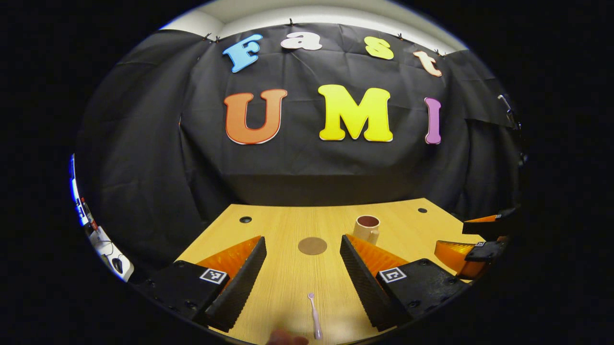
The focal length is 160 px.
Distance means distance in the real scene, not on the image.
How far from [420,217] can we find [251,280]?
62.3cm

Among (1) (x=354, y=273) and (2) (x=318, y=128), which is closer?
(1) (x=354, y=273)

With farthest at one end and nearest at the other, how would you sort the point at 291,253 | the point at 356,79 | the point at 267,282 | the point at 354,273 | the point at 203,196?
1. the point at 203,196
2. the point at 356,79
3. the point at 291,253
4. the point at 267,282
5. the point at 354,273

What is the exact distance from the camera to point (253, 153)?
0.565 m

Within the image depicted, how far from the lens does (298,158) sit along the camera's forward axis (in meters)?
0.572

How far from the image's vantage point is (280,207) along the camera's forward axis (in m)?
0.606

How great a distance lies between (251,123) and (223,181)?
1.009ft

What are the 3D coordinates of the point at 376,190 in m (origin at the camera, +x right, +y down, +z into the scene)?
(0.312, 0.085, 0.624)

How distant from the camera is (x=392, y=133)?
55.1 centimetres

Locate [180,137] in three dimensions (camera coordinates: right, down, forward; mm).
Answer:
(-619, -202, 528)

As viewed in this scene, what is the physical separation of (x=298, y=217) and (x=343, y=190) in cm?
22.8

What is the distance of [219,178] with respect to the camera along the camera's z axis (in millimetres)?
596

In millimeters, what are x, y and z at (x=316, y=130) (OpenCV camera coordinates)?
(36, -186, 547)

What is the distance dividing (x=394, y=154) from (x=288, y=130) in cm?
45.3

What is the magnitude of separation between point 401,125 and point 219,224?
840mm

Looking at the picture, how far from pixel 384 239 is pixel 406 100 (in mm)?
664

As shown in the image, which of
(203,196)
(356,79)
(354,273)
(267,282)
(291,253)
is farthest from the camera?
(203,196)

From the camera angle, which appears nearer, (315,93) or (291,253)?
(291,253)

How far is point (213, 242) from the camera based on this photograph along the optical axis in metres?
0.333

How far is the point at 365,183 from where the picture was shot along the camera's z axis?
60.6 cm

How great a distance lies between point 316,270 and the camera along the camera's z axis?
274 millimetres

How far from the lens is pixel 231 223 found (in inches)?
17.68

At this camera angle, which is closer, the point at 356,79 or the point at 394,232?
the point at 394,232
